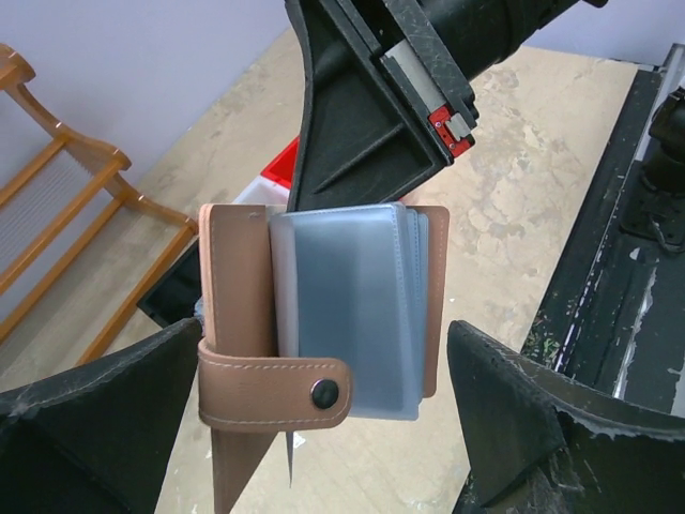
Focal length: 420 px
what is distance of the spot at pixel (500,356) to the camera
Approximately 10.8 cm.

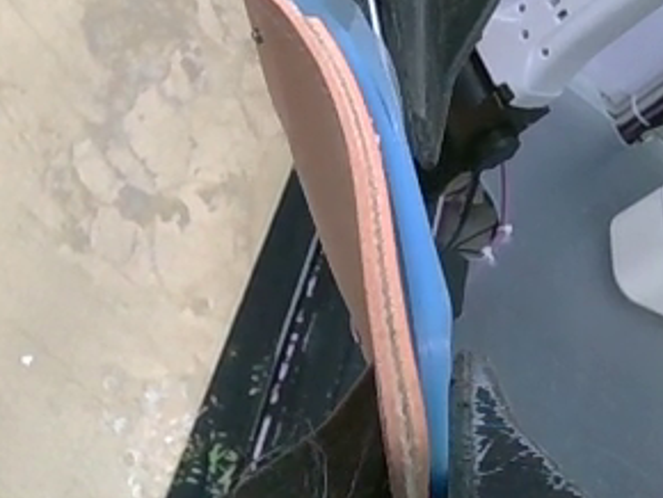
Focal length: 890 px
what is distance of the spot at pixel (236,451) to the camera
Approximately 54.5 cm.

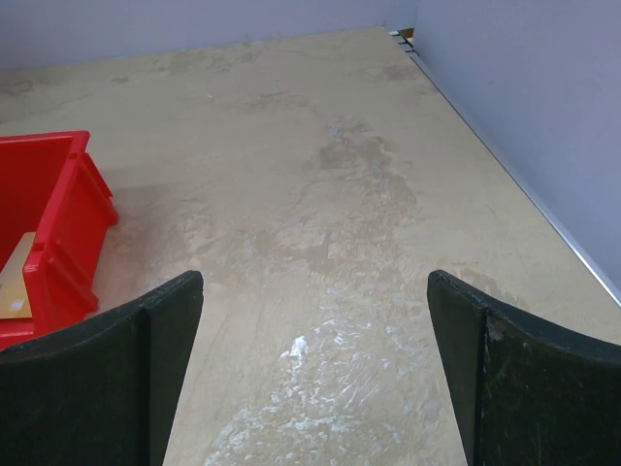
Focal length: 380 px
what is distance of the spot at pixel (30,97) to the camera
Approximately 46.6 cm.

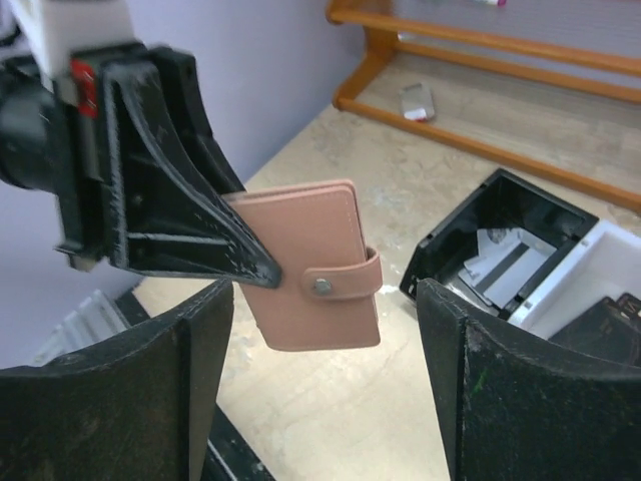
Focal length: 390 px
what is distance of the spot at pixel (115,167) to the camera
Approximately 16.7 cm.

